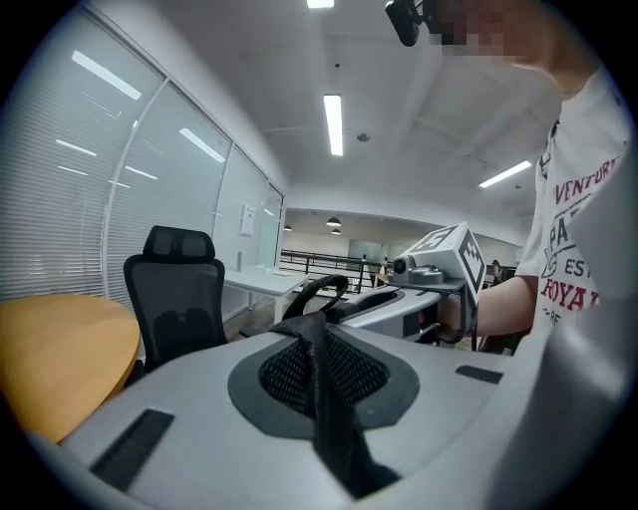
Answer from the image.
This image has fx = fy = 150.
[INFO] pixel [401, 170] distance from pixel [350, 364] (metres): 3.9
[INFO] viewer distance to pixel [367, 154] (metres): 3.0
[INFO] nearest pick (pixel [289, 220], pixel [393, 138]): pixel [393, 138]
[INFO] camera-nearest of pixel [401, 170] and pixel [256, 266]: pixel [256, 266]
